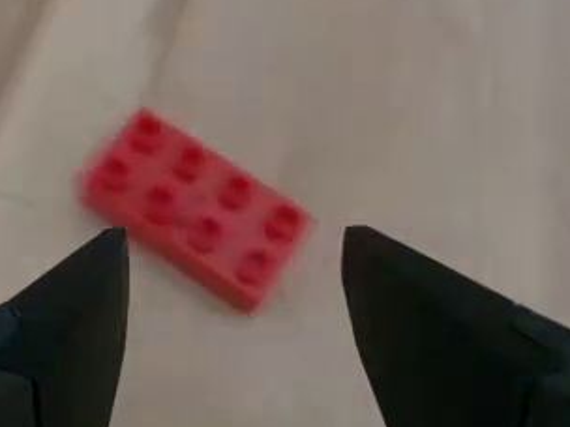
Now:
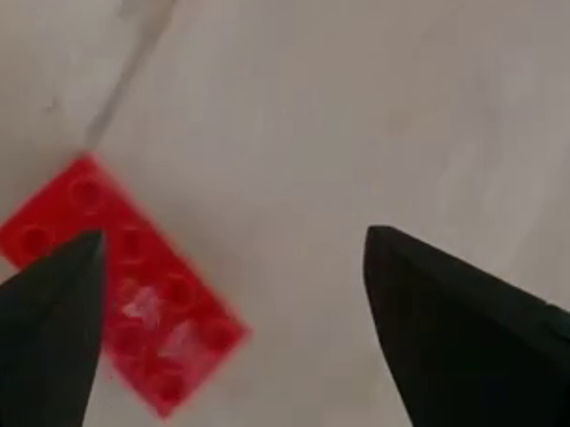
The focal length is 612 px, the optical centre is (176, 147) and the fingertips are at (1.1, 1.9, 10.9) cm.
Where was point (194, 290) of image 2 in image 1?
[252, 192]
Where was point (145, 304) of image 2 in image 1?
[213, 208]
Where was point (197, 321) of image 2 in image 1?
[262, 218]
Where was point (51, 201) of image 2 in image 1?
[122, 145]
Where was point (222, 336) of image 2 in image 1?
[288, 228]
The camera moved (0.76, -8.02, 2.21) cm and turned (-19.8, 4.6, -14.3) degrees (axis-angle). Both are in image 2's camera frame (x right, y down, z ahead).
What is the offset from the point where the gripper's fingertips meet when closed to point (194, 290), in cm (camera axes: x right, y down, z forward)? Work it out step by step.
Same point in image 1: (252, 192)
Lens distortion: small
Without the rotation = (252, 192) rotated by (19.8, -4.6, 14.3) degrees = (217, -9)
Parallax in y = -9 - 290 = -299 px
Pixels from centre = -9 - 147 = -156 px
Depth = (focal length · move down - pixels from centre · move ahead) / parallax = (612 · (-8.02) - (-156) · 2.21) / (-299) = (-4908.24 - (-344.76)) / (-299) = -4563.48 / (-299) = 15.3 cm
Right of the camera = (x - centre x) · depth / focal length = (194 - 176) · 15.3 / 612 = 0.5 cm
Down from the camera = (y - centre y) · depth / focal length = (290 - 147) · 15.3 / 612 = 3.6 cm
From the fingertips = (right, down, depth) - fingertips = (0.5, 3.6, 15.3) - (1.1, 1.9, 10.9) = (-0.6, 1.7, 4.4) cm
Would the fingertips close on that exact spot? no
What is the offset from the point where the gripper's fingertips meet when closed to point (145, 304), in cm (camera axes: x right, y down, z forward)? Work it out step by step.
Same point in image 1: (213, 208)
Lens distortion: small
Without the rotation = (213, 208) rotated by (19.8, -4.6, 14.3) degrees = (175, -3)
Parallax in y = -3 - 304 = -307 px
Pixels from centre = -3 - 147 = -150 px
Depth = (focal length · move down - pixels from centre · move ahead) / parallax = (612 · (-8.02) - (-150) · 2.21) / (-307) = (-4908.24 - (-331.5)) / (-307) = -4576.74 / (-307) = 14.9 cm
Right of the camera = (x - centre x) · depth / focal length = (145 - 176) · 14.9 / 612 = -0.8 cm
Down from the camera = (y - centre y) · depth / focal length = (304 - 147) · 14.9 / 612 = 3.8 cm
From the fingertips = (right, down, depth) - fingertips = (-0.8, 3.8, 14.9) - (1.1, 1.9, 10.9) = (-1.9, 1.9, 4.0) cm
Would the fingertips close on that exact spot? no
